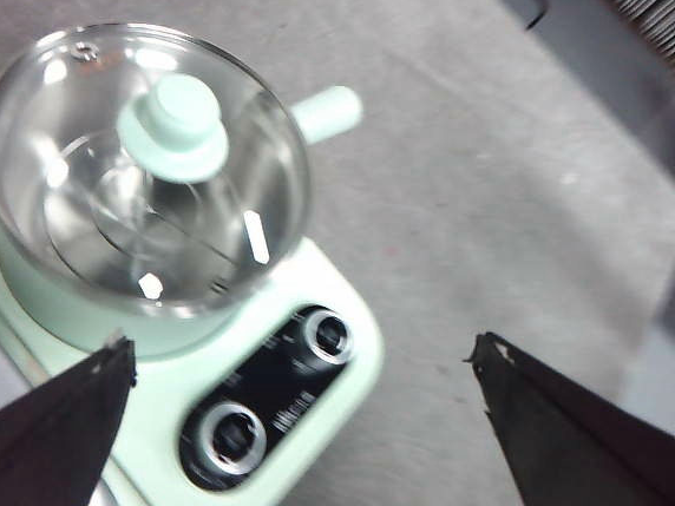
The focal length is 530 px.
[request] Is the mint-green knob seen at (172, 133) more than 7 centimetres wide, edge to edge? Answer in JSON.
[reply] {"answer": false}
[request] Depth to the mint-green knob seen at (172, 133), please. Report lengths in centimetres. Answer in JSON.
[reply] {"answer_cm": 23.2}
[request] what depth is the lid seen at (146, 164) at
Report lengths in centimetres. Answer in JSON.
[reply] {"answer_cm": 23.6}
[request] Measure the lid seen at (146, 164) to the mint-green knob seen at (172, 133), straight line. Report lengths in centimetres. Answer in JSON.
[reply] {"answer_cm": 1.8}
